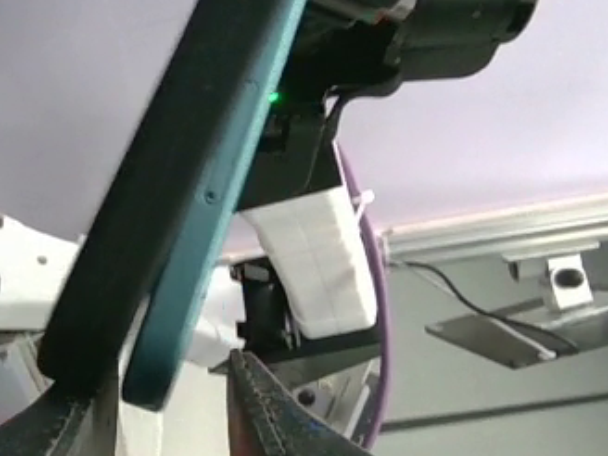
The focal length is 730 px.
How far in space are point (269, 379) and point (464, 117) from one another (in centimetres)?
65.4

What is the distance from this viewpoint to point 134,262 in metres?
0.104

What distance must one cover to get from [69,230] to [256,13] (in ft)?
2.348

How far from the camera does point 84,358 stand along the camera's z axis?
0.342 feet

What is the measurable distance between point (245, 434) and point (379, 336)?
42.0cm

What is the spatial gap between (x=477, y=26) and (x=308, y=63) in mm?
66

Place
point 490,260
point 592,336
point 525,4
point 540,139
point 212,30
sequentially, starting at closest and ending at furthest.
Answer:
point 212,30, point 525,4, point 592,336, point 540,139, point 490,260

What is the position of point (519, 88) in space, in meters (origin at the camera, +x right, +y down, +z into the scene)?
(0.198, -0.130, 0.732)

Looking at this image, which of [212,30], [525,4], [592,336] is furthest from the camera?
[592,336]

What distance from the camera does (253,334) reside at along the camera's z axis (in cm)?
52.6

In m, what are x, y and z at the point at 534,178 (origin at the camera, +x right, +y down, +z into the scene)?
(0.235, -0.049, 0.805)

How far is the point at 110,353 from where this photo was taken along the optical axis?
0.105 m

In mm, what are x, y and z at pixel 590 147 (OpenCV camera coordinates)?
(282, -79, 788)

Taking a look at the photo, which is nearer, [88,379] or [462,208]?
[88,379]

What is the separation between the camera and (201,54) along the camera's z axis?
10.8 cm

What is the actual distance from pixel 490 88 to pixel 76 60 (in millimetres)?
387

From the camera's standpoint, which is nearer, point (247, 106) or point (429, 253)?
point (247, 106)

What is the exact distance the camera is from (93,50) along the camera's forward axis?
2.147 ft

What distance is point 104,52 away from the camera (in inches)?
25.82

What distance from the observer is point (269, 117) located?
0.308m

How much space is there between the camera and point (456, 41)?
301mm

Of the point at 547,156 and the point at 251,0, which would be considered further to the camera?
the point at 547,156

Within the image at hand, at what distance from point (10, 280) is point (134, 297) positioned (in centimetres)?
35.3
